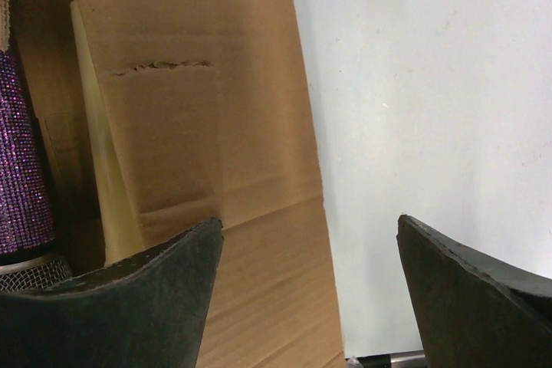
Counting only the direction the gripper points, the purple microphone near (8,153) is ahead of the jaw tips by 0.061 meters.
